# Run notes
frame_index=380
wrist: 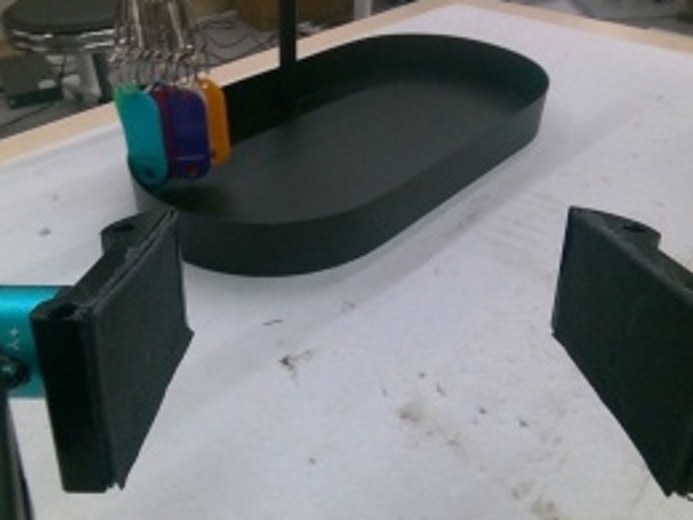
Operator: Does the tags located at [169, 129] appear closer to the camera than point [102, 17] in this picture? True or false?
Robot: True.
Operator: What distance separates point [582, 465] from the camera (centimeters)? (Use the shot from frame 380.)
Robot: 20
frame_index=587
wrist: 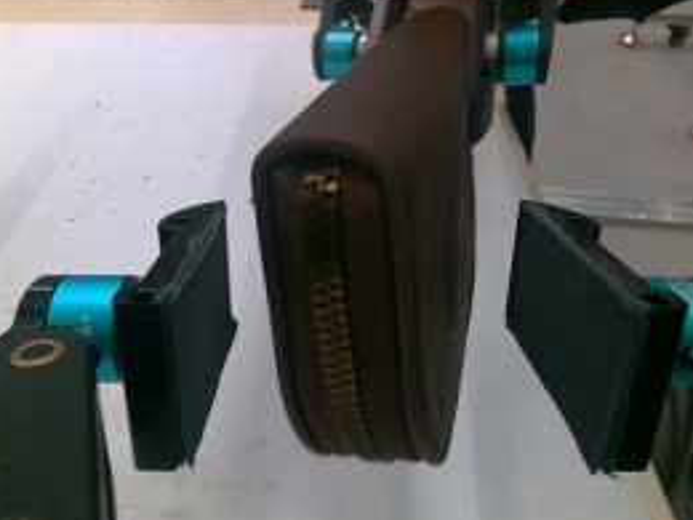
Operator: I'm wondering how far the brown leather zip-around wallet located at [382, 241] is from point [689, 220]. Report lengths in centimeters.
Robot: 141
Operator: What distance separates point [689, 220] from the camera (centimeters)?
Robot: 128
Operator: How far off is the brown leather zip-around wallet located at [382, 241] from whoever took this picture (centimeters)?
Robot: 8
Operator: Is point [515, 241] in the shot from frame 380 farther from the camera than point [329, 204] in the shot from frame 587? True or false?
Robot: True.
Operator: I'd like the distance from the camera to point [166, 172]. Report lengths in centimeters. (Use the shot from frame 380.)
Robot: 30
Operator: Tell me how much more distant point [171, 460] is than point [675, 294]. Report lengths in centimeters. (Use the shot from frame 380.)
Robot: 11
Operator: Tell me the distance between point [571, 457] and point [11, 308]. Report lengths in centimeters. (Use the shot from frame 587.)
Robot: 22
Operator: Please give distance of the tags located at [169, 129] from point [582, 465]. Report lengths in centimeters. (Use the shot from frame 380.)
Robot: 24
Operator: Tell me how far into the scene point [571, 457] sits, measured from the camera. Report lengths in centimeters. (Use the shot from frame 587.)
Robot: 20
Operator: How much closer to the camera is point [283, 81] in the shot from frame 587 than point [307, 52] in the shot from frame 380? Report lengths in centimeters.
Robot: 15
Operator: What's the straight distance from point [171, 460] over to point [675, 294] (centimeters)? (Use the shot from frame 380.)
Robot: 16
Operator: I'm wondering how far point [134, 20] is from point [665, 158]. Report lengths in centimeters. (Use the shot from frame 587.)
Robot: 136
